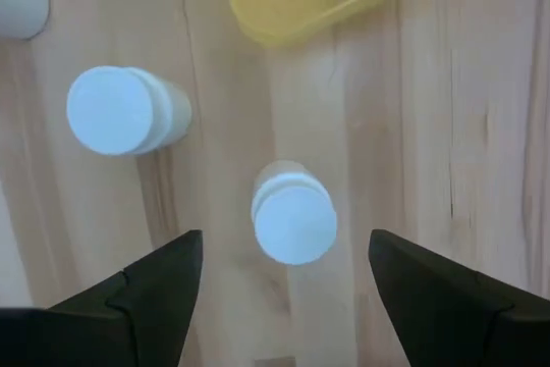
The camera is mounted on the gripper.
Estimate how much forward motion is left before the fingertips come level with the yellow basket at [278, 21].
0.116 meters
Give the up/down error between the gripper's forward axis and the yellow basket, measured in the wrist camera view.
0.077 meters up
